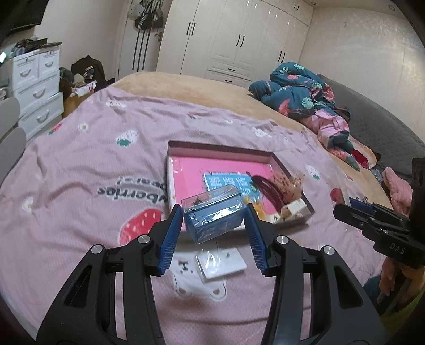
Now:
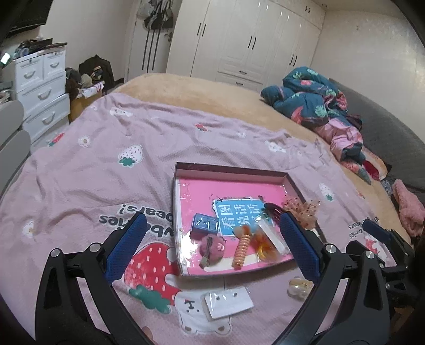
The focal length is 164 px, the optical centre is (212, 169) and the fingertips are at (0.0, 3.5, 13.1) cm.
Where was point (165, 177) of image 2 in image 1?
[158, 154]
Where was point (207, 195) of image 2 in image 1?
[197, 170]
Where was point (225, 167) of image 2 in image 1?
[214, 145]
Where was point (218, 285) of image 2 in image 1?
[210, 246]
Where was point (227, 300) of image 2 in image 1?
[220, 261]
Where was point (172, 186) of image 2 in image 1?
[165, 161]
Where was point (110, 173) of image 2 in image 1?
[108, 152]
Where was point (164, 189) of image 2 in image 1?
[158, 162]
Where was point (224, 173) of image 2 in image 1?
[213, 151]
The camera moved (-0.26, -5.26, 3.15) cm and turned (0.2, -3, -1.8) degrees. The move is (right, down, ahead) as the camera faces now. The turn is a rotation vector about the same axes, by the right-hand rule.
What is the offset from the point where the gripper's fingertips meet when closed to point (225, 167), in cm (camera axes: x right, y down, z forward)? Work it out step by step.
In image 1: (214, 145)
Lens distortion: small
Corrected for the turn = (214, 145) rotated by (-0.2, 3, 1.8) degrees = (223, 146)
Shift in y = 146 − 167 = -21 px
Pixels from centre = 146 − 169 = -23 px
Depth = (focal length × move down − pixels from centre × move ahead) ÷ shift = (164 × (-5.26) − (-23) × 3.15) ÷ (-21) = (-862.64 − (-72.45)) ÷ (-21) = -790.19 ÷ (-21) = 37.6 cm
Right of the camera = (x − centre x) × depth ÷ focal length = (225 − 212) × 37.6 ÷ 164 = 3.0 cm
Down from the camera = (y − centre y) × depth ÷ focal length = (167 − 169) × 37.6 ÷ 164 = -0.5 cm
From the fingertips = (right, down, depth) − fingertips = (3.0, -0.5, 37.6) − (0.0, 3.5, 13.1) = (3.0, -4.0, 24.5) cm
Between the fingers? no
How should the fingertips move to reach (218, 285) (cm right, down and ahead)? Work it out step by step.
In image 1: (210, 246)
Lens distortion: too large to triangulate
Estimated depth ≈ 20.0 cm
Right of the camera ≈ 0.9 cm
Down from the camera ≈ 17.3 cm
From the fingertips = (right, down, depth) − fingertips = (0.9, 17.3, 20.0) − (0.0, 3.5, 13.1) = (0.9, 13.8, 6.9) cm
Between the fingers? no
